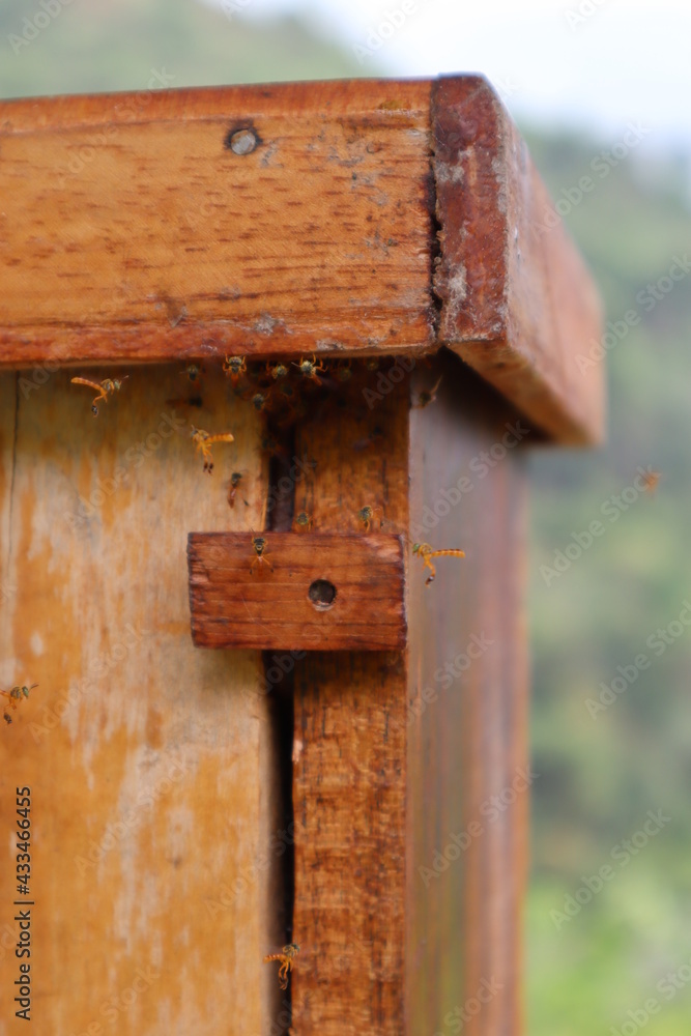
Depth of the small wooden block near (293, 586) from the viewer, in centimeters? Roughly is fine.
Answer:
25 cm
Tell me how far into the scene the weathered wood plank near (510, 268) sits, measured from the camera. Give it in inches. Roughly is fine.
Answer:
10 in
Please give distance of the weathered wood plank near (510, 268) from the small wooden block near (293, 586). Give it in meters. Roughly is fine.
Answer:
0.06 m
